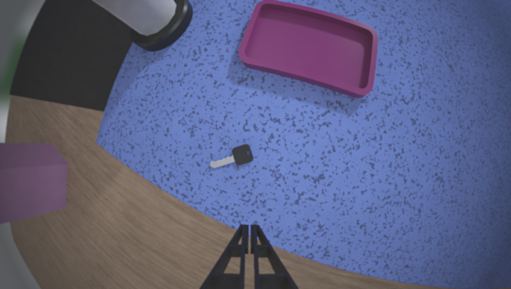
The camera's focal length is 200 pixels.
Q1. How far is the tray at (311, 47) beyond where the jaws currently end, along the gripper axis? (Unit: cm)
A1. Approx. 10.1 cm.

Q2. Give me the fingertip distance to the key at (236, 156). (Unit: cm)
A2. About 8.7 cm.

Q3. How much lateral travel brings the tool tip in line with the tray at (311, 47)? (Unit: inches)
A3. Roughly 2.5 in right.

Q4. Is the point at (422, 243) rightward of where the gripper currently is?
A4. Yes.

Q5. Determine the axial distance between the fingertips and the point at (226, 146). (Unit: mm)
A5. Something like 91 mm.

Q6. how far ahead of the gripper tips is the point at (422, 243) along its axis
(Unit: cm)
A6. 2.2 cm more.

